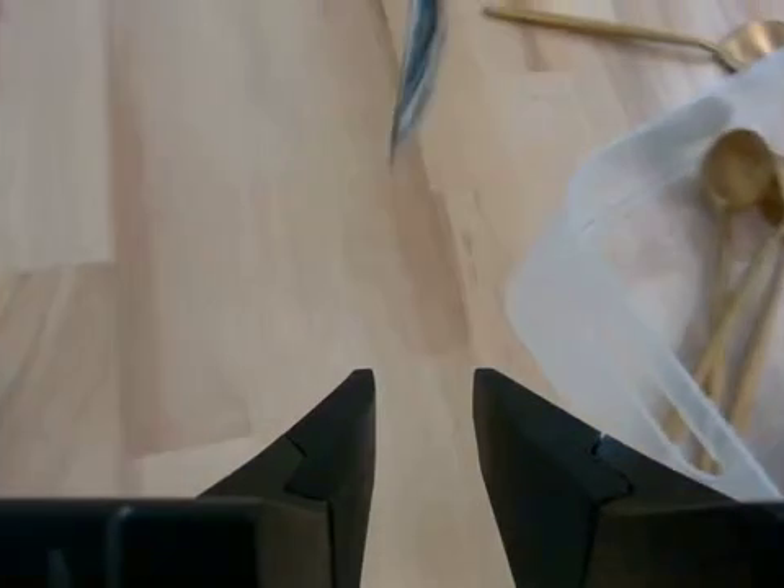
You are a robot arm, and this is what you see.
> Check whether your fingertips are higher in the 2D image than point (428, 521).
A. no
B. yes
B
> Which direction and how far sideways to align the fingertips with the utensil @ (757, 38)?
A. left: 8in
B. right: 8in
B
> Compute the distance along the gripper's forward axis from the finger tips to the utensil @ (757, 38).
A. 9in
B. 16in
A
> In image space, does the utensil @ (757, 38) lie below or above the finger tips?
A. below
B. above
B
